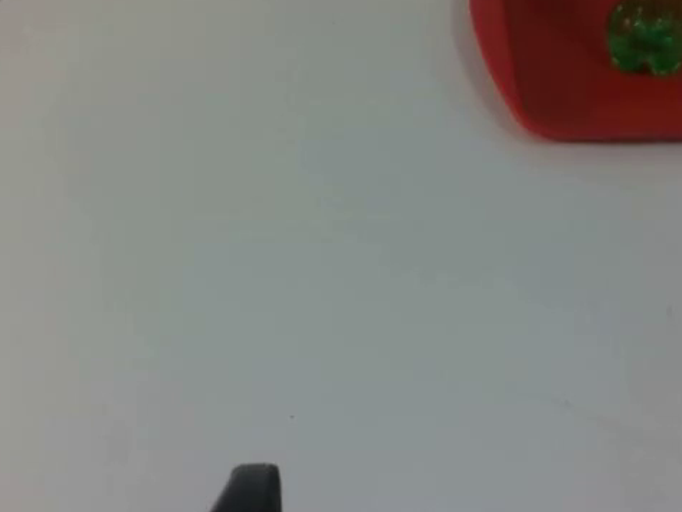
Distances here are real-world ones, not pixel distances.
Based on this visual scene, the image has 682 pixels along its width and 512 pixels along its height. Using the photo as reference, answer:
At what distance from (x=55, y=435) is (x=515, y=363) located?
24.3 cm

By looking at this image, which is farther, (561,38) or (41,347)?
(561,38)

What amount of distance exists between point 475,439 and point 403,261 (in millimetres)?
122

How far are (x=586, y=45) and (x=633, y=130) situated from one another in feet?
0.322

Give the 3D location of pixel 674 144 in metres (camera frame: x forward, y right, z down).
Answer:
(0.580, 0.212, -0.071)

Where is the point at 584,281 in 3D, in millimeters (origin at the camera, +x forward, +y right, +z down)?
(507, 138, 14)

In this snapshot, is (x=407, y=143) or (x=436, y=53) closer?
(x=407, y=143)

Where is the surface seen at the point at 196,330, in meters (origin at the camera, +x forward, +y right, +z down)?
(0.489, -0.081, 0.041)

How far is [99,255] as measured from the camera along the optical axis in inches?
20.81

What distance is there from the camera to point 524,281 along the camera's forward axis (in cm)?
50.8

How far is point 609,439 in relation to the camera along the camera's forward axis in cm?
44.0

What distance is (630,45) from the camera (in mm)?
612

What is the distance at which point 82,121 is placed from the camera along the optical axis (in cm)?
61.2

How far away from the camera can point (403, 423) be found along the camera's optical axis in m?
0.447

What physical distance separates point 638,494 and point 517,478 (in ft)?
0.181

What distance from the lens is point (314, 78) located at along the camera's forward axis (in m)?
0.636

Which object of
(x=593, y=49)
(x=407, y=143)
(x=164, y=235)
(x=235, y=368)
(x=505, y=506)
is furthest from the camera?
(x=593, y=49)

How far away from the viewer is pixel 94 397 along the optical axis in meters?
0.461

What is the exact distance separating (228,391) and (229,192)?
15.1 centimetres

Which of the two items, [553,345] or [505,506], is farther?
[553,345]

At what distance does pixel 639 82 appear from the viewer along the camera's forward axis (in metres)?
0.618

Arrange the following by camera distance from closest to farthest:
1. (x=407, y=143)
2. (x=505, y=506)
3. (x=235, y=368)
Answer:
(x=505, y=506)
(x=235, y=368)
(x=407, y=143)

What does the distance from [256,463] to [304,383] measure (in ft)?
0.173
